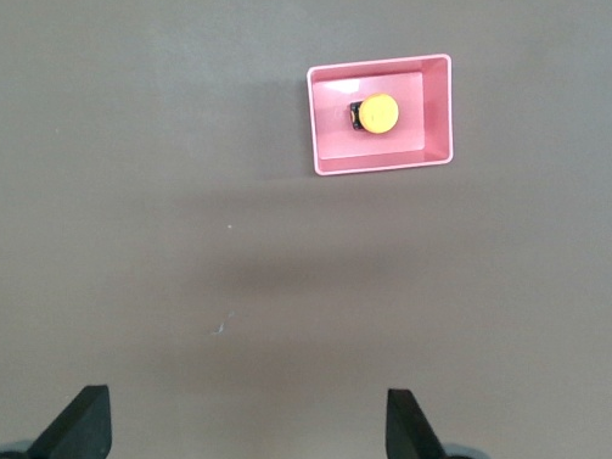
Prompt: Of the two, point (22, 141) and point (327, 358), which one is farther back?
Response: Point (327, 358)

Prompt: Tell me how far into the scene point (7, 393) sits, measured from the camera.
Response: ~0.608m

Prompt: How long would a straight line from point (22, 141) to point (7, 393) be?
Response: ~0.339m

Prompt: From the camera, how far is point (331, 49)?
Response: ~0.532m

